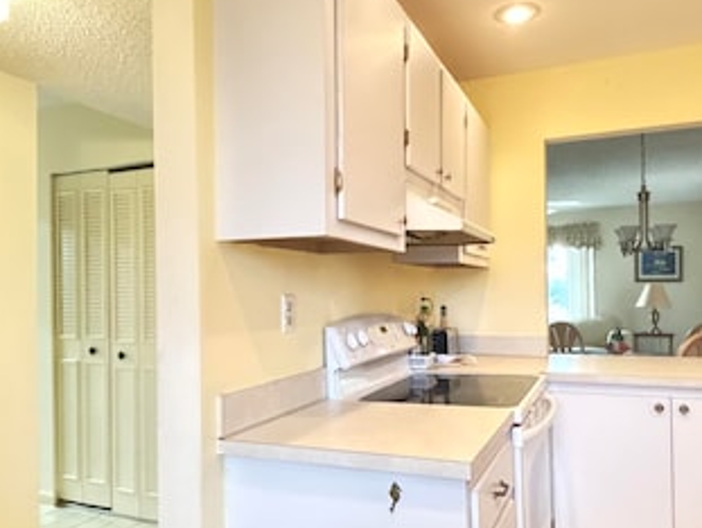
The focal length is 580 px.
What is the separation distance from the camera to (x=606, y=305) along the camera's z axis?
5773 mm

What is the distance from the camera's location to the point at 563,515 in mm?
2466

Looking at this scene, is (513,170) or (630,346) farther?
(630,346)

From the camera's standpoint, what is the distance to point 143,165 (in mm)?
3354

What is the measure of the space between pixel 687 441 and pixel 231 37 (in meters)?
2.24

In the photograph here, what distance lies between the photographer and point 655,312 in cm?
547

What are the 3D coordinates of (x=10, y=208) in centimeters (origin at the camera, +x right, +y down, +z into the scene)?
(-137, -22, 236)

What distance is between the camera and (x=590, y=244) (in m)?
5.88

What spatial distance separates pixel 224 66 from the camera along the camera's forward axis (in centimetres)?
148

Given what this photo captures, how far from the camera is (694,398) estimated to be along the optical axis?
2.30 m

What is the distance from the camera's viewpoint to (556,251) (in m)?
5.95

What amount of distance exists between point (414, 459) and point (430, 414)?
1.47ft

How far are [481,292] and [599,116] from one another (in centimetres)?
109

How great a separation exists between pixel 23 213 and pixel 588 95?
2735 mm

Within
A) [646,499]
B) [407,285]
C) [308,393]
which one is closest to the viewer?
[308,393]

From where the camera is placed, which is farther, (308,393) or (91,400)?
(91,400)

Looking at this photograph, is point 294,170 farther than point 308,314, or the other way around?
point 308,314

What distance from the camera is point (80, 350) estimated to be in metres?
3.52

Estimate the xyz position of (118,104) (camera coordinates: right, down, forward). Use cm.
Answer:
(-115, -78, 294)

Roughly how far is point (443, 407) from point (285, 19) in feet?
3.84

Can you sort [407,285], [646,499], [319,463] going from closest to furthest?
[319,463], [646,499], [407,285]

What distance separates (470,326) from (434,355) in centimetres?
40

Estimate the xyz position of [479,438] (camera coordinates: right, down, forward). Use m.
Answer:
(0.31, 0.43, 1.39)
